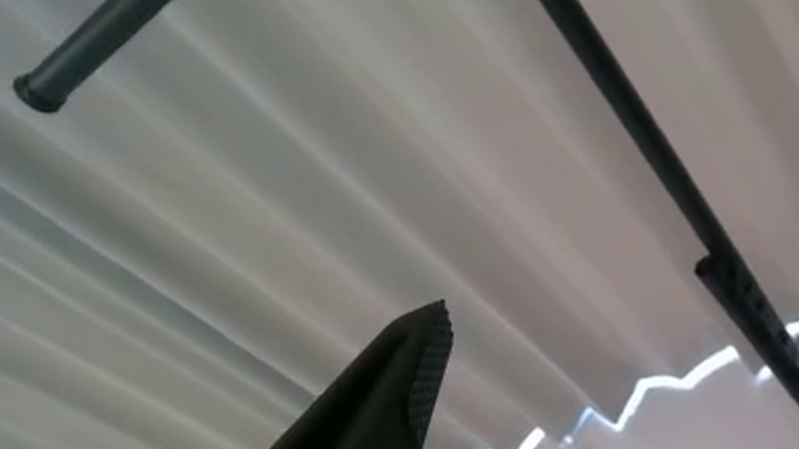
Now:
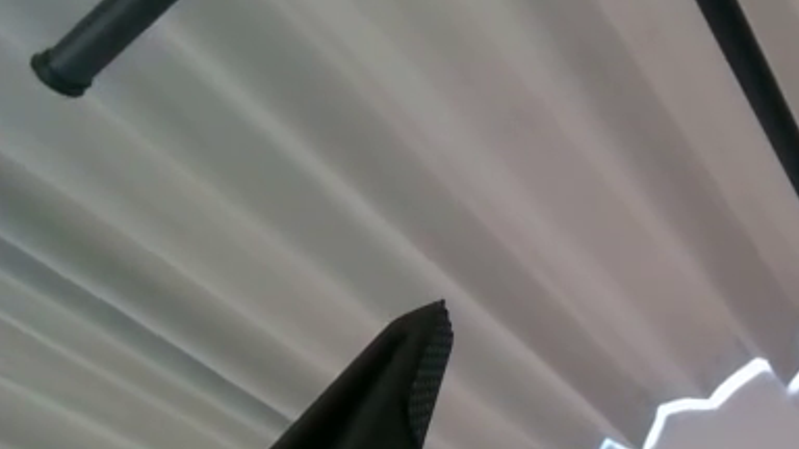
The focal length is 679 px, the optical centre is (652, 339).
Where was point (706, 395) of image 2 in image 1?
[681, 376]
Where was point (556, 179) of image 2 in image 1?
[535, 166]
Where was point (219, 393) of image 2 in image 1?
[226, 352]
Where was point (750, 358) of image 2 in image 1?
[724, 344]
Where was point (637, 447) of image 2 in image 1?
[614, 418]
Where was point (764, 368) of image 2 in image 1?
[735, 355]
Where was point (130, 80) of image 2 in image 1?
[141, 63]
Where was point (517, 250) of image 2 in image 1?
[500, 231]
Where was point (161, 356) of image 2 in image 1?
[173, 316]
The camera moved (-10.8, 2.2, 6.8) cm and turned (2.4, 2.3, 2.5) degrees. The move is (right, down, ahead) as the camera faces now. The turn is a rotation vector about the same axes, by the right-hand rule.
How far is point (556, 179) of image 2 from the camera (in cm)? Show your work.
Match in image 1: (535, 166)
Lens distortion: small
Without the rotation = (535, 166) rotated by (-2.4, -2.3, -2.5) degrees = (501, 201)
Shift in x = 501 − 556 = -55 px
Pixels from centre = 501 − 652 = -151 px
Depth = (focal length × move right − pixels from centre × move ahead) ÷ shift = (679 × (-10.8) − (-151) × 6.8) ÷ (-55) = (-7333.2 − (-1026.8)) ÷ (-55) = -6306.4 ÷ (-55) = 114.7 cm
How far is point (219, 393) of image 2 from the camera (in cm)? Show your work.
Match in image 1: (226, 352)
Lens distortion: small
Without the rotation = (226, 352) rotated by (-2.4, -2.3, -2.5) degrees = (188, 401)
Shift in x = 188 − 219 = -31 px
Pixels from centre = 188 − 652 = -464 px
Depth = (focal length × move right − pixels from centre × move ahead) ÷ shift = (679 × (-10.8) − (-464) × 6.8) ÷ (-31) = (-7333.2 − (-3155.2)) ÷ (-31) = -4178 ÷ (-31) = 134.8 cm
